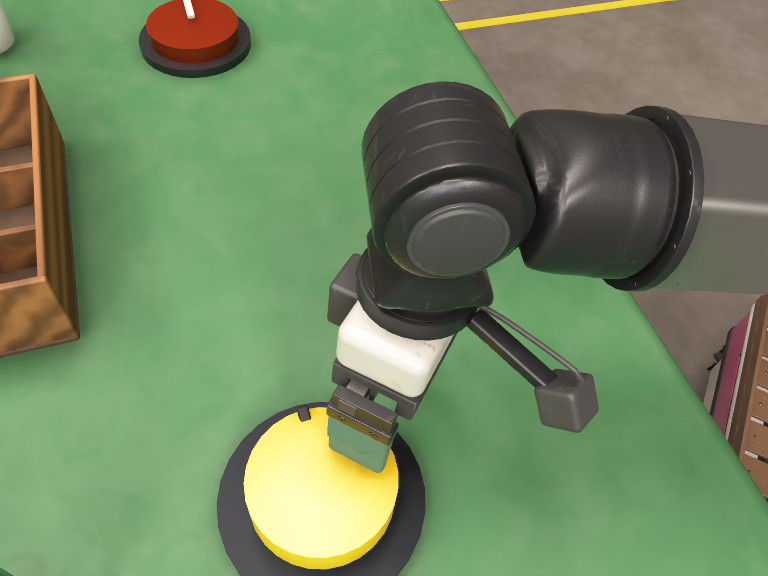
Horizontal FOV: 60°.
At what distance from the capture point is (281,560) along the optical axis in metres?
0.44

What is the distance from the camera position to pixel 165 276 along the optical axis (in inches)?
22.59

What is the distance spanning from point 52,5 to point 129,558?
26.15 inches

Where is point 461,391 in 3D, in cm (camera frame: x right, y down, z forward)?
(6.1, 8.2, 52.7)

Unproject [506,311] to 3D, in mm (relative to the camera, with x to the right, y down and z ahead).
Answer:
(105, 20, 575)

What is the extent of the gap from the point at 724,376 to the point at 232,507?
1.19 meters

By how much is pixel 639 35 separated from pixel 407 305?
2.38m

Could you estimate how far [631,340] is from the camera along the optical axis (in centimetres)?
56.6

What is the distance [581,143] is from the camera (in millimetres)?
294

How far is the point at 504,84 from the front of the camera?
2137mm

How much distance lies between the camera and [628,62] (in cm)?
225.1

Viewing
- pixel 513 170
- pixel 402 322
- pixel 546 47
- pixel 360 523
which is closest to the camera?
pixel 513 170

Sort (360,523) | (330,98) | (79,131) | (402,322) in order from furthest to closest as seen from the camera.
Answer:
(330,98), (79,131), (360,523), (402,322)

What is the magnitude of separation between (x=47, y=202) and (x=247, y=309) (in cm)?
17.7

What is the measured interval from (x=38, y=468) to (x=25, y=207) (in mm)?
253

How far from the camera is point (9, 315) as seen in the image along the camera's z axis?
484 mm

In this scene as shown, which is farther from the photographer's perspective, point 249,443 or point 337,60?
point 337,60

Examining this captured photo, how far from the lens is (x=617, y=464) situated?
49.9 cm

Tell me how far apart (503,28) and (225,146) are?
1905mm

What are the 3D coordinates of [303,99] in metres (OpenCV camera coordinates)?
(-0.087, -0.204, 0.723)

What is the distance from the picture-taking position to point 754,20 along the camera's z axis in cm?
245.5

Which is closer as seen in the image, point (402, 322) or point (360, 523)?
point (402, 322)

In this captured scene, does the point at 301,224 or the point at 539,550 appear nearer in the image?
the point at 539,550
